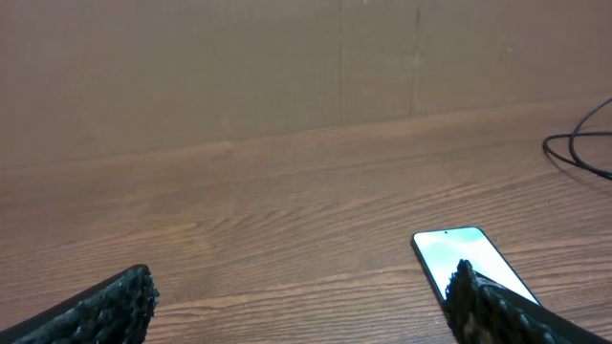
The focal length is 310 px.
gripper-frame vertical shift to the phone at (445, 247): 0.134 meters down.
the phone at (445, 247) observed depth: 0.314 meters.
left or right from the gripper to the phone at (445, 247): Right.
